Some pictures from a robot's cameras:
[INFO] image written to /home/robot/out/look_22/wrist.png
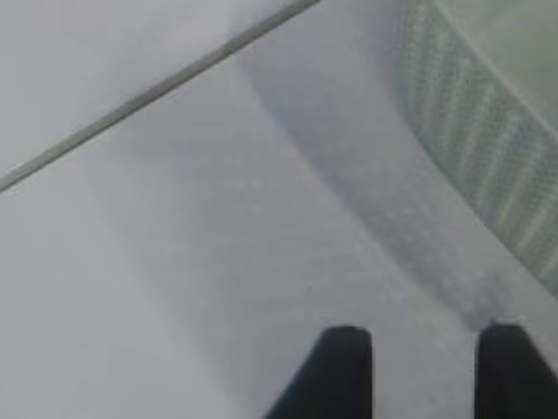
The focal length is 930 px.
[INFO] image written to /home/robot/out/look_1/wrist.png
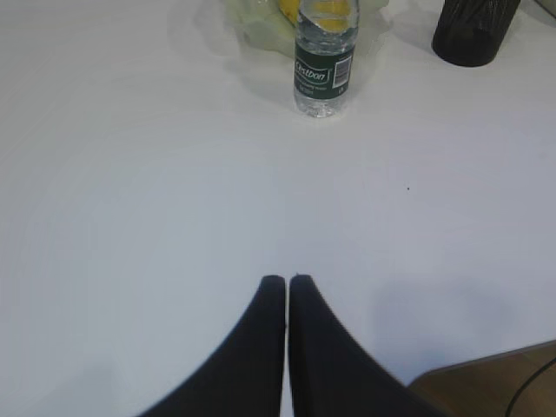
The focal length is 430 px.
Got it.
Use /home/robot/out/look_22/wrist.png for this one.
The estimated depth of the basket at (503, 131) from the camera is 0.269 m.
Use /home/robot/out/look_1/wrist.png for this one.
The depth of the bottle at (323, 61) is 0.415 m.
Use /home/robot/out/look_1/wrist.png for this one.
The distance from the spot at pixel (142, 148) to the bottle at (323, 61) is 0.207 m.
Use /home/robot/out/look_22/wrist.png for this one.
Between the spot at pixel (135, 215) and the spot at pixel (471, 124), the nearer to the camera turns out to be the spot at pixel (471, 124).
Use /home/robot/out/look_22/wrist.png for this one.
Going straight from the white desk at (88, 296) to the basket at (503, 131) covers 0.147 m.
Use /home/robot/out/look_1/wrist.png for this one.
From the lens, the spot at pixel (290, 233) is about 0.388 m away.
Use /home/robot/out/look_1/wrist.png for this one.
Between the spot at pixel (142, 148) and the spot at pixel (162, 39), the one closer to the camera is the spot at pixel (142, 148).
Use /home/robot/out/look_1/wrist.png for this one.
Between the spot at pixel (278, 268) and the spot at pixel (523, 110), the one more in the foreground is the spot at pixel (278, 268).
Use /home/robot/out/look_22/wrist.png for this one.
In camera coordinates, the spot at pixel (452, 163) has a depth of 0.322 m.
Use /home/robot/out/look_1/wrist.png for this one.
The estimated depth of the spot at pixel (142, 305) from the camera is 0.348 m.
